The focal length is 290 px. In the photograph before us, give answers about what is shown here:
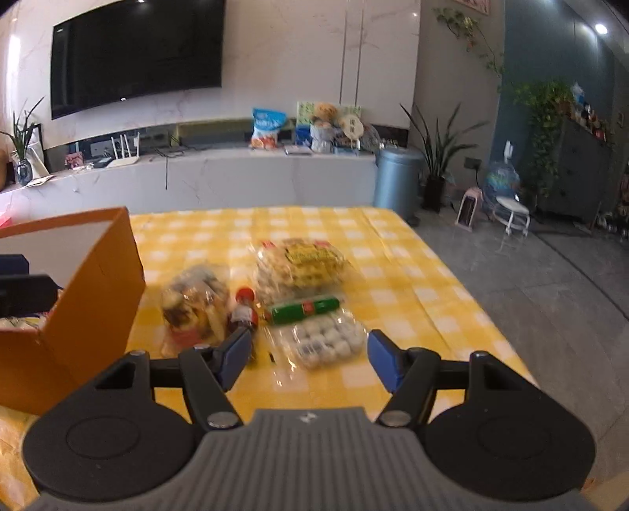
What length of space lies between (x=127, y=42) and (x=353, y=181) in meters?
1.595

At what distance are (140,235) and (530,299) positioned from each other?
1.416m

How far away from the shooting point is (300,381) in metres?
0.255

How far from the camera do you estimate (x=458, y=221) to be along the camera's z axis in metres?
1.612

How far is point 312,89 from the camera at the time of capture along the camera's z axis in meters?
1.520

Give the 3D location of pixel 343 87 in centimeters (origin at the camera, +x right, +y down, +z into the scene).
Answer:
(19.5, -106.2, 153.2)

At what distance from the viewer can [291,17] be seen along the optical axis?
48.90 inches

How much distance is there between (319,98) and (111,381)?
1807 millimetres

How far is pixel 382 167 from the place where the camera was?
4.808 feet

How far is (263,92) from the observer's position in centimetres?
148.6

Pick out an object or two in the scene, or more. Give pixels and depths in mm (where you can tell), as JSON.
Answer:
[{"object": "orange box", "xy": [94, 291], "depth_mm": 206}, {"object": "red cap", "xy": [245, 293], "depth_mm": 324}, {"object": "yellow label", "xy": [303, 265], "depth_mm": 320}, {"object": "yellow-and-white checked cloth", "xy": [393, 275], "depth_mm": 409}, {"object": "red label band", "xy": [305, 311]}]

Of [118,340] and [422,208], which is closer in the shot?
[118,340]

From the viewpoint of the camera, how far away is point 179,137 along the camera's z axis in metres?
1.548

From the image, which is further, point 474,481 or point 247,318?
point 247,318

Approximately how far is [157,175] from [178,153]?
0.198 m

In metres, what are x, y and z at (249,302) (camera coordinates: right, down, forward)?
(-0.067, 0.041, 0.314)

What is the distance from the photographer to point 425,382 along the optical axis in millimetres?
72

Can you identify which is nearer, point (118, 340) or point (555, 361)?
point (118, 340)
